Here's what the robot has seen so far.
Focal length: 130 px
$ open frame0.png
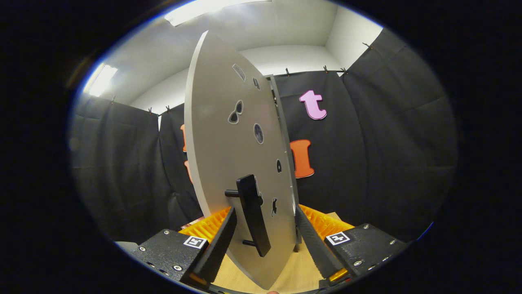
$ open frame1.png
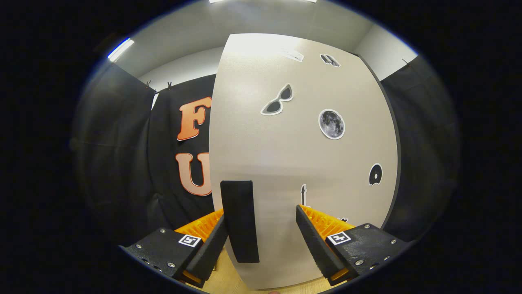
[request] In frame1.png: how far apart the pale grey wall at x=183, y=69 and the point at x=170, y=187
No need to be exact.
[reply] Looks like 122 cm.
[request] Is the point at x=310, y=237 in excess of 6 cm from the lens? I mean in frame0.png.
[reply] yes
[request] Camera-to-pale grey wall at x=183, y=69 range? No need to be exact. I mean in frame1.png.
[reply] Around 87 cm.
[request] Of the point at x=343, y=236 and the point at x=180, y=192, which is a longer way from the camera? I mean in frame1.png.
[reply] Farther: the point at x=180, y=192
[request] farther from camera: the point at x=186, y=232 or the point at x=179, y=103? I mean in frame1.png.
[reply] The point at x=179, y=103 is more distant.
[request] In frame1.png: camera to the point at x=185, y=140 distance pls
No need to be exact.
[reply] 75 cm, roughly.
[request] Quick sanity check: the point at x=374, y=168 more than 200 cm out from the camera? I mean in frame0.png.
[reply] no
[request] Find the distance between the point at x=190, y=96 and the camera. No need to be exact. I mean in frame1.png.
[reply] About 78 cm.
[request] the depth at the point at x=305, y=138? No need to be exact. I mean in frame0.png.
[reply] Looks like 105 cm.
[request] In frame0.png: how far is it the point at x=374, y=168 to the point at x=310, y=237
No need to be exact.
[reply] I get 119 cm.
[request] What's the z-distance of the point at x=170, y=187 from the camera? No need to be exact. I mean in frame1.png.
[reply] Approximately 73 cm.
